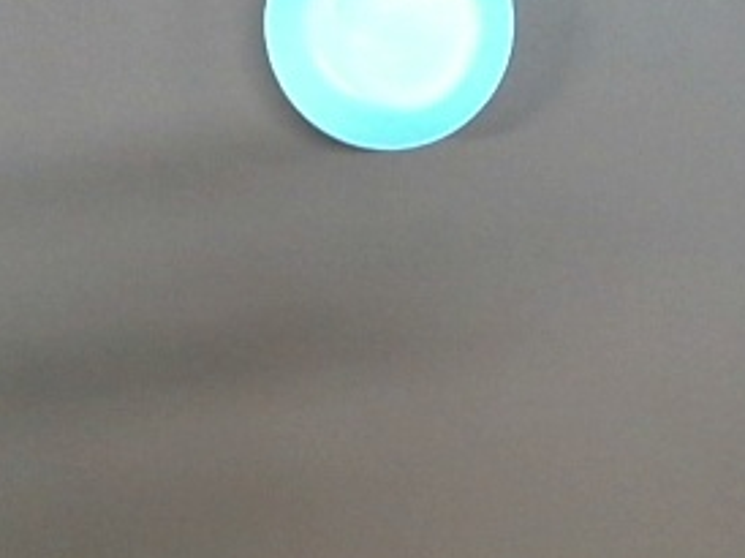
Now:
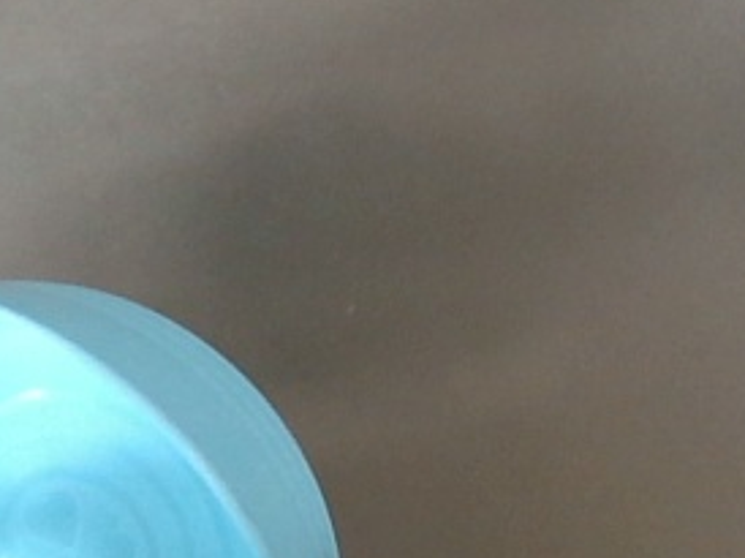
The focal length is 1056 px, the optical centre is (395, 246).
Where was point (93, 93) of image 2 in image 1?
out of view
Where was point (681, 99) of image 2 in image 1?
out of view
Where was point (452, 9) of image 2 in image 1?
out of view
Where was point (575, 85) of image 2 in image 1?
out of view
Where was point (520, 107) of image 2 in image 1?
out of view
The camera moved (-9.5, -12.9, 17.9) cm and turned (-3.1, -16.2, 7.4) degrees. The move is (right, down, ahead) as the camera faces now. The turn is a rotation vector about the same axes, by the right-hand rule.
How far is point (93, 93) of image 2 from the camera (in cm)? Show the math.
Match in image 1: out of view, so can't triangulate
Depth by eye ≈ 43.5 cm
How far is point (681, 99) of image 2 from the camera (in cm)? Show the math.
Match in image 1: out of view, so can't triangulate
Depth by eye ≈ 37.1 cm
